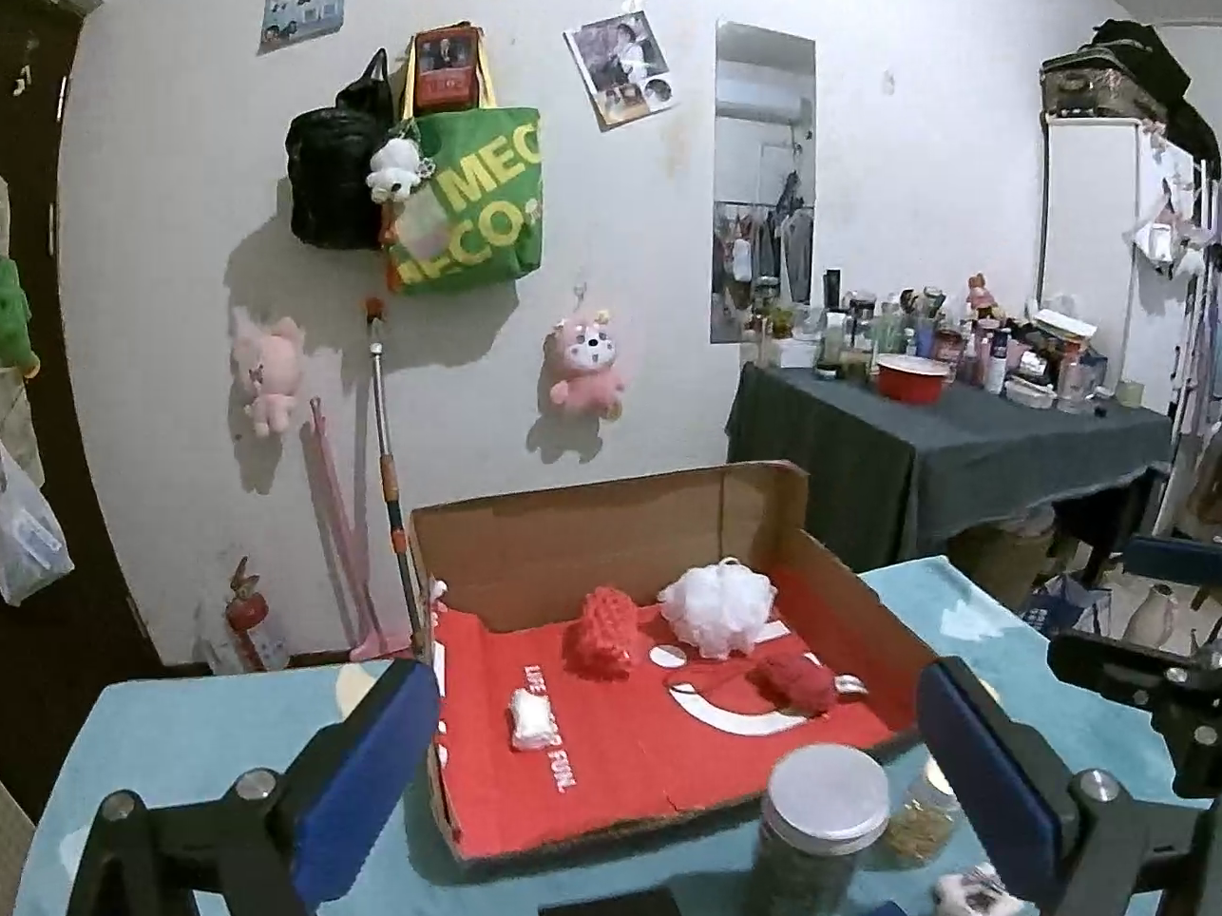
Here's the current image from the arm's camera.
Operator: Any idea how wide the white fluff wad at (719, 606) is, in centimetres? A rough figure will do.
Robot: approximately 8 cm
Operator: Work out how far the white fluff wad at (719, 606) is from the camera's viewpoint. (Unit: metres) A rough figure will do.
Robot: approximately 0.48 m
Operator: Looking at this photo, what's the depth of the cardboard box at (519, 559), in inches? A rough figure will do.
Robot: approximately 19 in
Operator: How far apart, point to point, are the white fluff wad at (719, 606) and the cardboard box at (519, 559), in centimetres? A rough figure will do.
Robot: approximately 18 cm
